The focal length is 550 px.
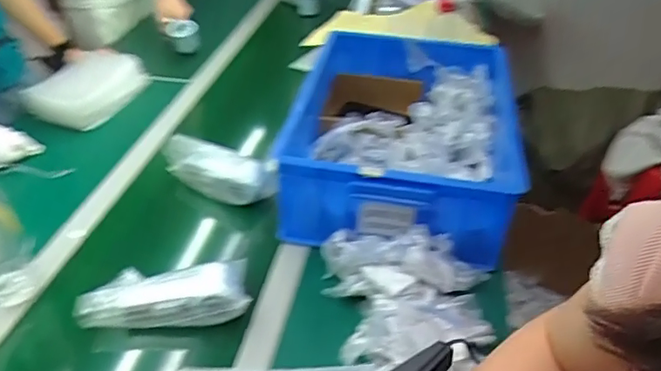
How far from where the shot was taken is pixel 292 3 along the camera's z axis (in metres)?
1.524

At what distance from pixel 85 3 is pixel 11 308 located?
99.2 cm

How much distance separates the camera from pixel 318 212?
31.26 inches

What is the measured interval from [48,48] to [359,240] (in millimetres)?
889

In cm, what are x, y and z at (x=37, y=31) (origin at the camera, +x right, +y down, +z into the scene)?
(-64.2, -33.8, 119.9)

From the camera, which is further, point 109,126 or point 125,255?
point 109,126

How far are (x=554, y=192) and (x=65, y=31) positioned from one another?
1.581m

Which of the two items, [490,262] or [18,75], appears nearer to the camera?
[490,262]

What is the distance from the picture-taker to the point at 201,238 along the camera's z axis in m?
1.032

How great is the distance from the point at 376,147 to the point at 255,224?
0.249m

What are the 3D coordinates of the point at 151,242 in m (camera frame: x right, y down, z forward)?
(-0.332, 0.106, 1.013)

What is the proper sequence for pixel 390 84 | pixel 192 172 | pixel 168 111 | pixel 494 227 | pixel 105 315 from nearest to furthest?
pixel 105 315 → pixel 494 227 → pixel 192 172 → pixel 390 84 → pixel 168 111

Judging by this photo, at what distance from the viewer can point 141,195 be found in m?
0.979

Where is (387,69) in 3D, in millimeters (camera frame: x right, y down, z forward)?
(113, -230, 1078)

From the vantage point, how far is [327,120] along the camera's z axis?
37.32 inches

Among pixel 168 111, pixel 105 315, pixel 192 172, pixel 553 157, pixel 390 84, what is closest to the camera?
pixel 105 315

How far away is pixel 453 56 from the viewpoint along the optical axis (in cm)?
105.7

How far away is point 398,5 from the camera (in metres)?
1.443

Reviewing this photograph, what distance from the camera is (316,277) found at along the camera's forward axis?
78.8cm

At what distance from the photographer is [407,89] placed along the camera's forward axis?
116.9cm

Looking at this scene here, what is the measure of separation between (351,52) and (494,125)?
0.311m

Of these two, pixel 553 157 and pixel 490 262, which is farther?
pixel 553 157

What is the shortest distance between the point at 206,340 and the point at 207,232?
1.028 ft
